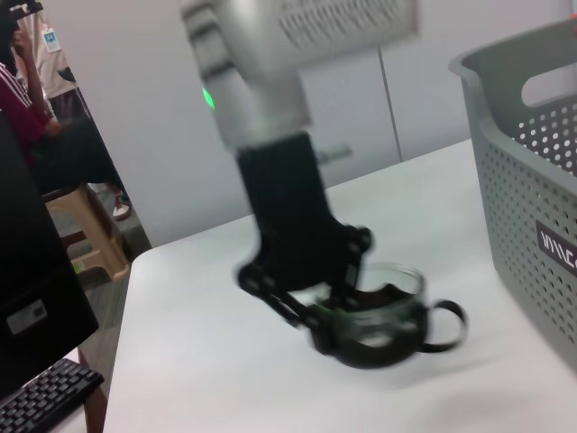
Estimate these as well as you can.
**Question:** How much farther off is point 148,124 than point 495,101 in millimeters? Just the number.
**Answer:** 260

**Question:** How much farther off is point 371,184 than point 169,380 in millimeters? Just the number.
**Answer:** 250

**Question:** How much farther off is point 58,204 than point 408,381 in millimeters? Just the number.
**Answer:** 1756

**Question:** In this picture, how far from the camera is point 563,398 in millimeters? Just the number.
**Answer:** 361

**Question:** If I drew a straight line from point 169,380 to point 563,398, how long would it be in millimeters? Just the number.
**Answer:** 317

